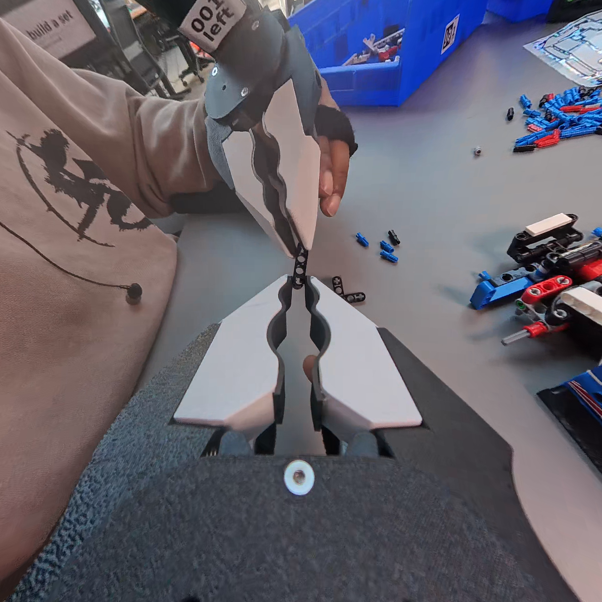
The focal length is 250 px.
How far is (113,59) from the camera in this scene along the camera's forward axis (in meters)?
2.29

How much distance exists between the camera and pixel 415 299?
0.19m

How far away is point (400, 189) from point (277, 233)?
173 millimetres

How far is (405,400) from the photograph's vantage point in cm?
6.9

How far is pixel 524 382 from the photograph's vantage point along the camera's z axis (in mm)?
145

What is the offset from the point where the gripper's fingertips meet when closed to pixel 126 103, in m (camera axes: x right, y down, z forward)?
(-0.214, -0.227, 0.156)

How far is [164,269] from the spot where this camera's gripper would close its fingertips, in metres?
0.19

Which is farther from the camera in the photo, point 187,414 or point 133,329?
point 133,329

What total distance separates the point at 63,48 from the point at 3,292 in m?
0.63

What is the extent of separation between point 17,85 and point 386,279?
0.39m

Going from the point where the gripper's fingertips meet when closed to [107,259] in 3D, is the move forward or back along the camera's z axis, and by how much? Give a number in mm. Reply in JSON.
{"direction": "forward", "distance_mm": 85}

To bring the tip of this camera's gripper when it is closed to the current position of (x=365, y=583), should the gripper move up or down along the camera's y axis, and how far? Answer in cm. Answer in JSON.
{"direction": "down", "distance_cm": 5.7}

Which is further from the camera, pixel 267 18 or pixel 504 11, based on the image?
pixel 504 11

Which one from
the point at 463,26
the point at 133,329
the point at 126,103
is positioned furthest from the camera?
the point at 463,26

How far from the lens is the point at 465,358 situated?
16.0 cm

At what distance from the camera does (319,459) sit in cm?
5.2

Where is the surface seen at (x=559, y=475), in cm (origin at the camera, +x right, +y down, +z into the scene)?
(12.4, 8.4, 12.1)

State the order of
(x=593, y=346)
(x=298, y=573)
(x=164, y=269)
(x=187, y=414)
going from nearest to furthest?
(x=298, y=573) < (x=187, y=414) < (x=593, y=346) < (x=164, y=269)

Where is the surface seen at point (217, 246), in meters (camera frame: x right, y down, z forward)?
(-0.098, -0.063, 0.296)

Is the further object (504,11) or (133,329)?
(504,11)

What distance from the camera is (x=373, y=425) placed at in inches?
2.48

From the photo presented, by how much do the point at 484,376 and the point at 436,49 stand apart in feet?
1.47

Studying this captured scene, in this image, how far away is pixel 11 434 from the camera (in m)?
0.15

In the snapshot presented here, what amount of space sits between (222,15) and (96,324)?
9.41 inches

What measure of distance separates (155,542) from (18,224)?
0.26m

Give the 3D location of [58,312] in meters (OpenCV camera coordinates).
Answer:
(-0.184, 0.009, 0.192)

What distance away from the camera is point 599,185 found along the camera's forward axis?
0.653ft
